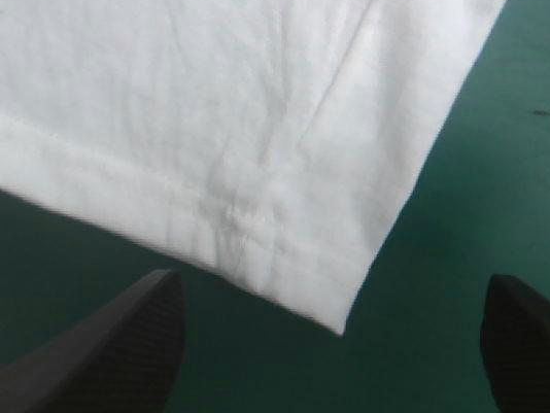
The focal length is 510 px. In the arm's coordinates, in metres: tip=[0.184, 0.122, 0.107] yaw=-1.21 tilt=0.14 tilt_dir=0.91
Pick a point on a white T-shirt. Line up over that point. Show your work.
White T-shirt: at (237, 110)
Spot straight below the gripper: (340, 260)
Offset right in the image ≈ -0.030 m
Offset up in the image ≈ 0.043 m
Image right, in the arm's axes = (cos(yaw), sin(yaw)) = (cos(-1.21), sin(-1.21)) = (0.353, -0.936)
Image up, in the arm's axes = (-sin(yaw), cos(yaw)) = (0.936, 0.353)
Move = offset right × image right + offset up × image up = -0.030 × (0.353, -0.936) + 0.043 × (0.936, 0.353) = (0.030, 0.043) m
New position = tip + move = (0.184, 0.122) + (0.030, 0.043) = (0.214, 0.165) m
Distance to move = √(0.030² + 0.043²) = 0.052 m
Lined up to begin with (within 0.02 m)? 0.052 ≥ 0.02, so no
